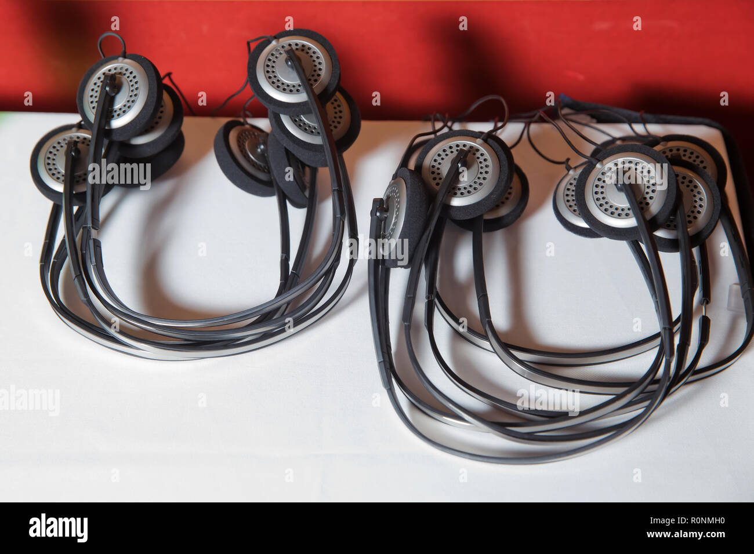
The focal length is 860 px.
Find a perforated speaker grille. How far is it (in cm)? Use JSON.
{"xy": [612, 177], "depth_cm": 42.8}
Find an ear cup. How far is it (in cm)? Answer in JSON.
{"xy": [615, 200], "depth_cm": 42.8}
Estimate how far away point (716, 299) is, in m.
0.46
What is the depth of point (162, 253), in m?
0.47
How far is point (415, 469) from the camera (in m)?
0.41
